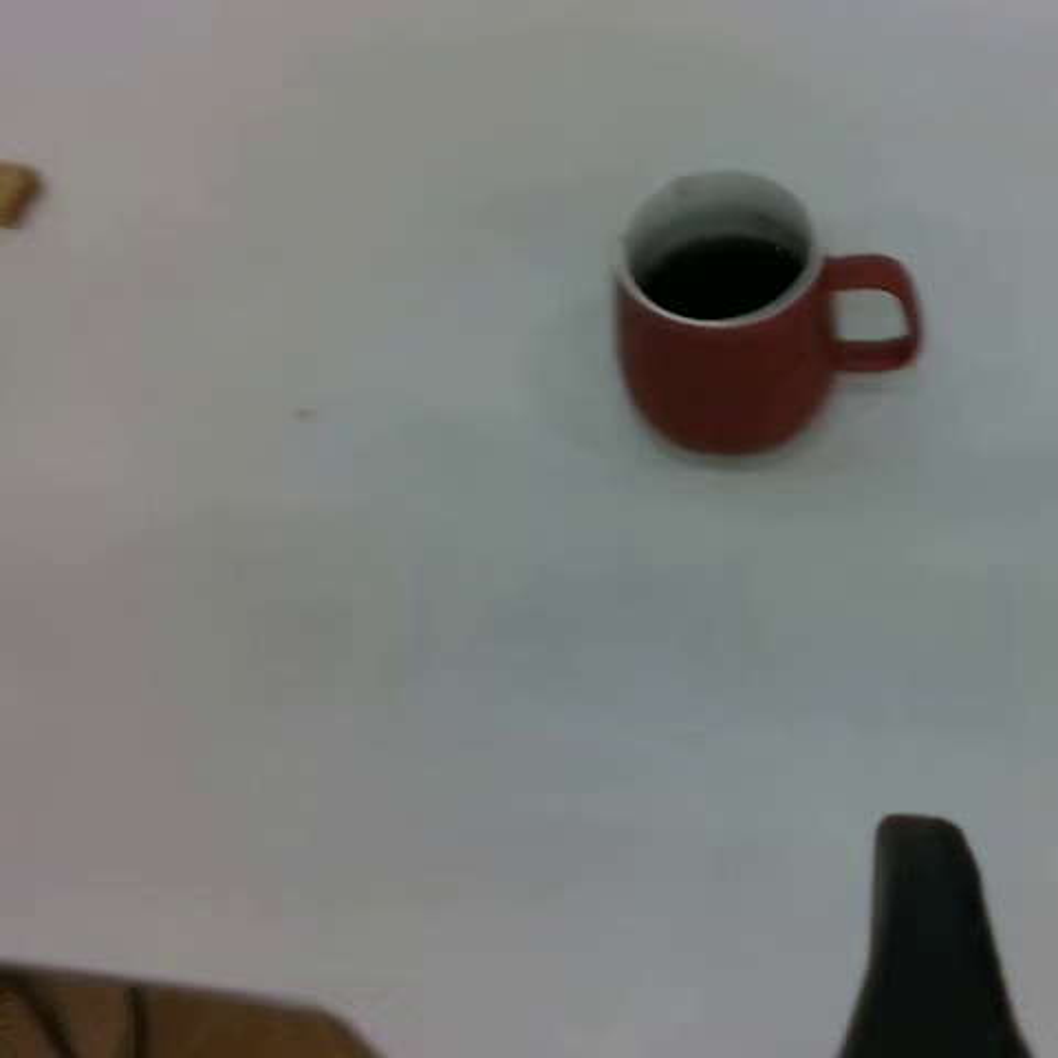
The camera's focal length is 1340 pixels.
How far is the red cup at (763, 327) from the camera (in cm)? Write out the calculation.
True span: about 10.9 cm
Endpoints: (670, 182), (817, 410)
Span in pixels = sqrt((817 - 670)^2 + (410 - 182)^2) = 271 px
Depth = focal length * true span / span in pixels = 1340 * 10.9 / 271 = 53.9 cm
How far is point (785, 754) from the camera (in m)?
0.498
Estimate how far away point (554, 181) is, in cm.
63.8
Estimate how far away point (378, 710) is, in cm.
51.3
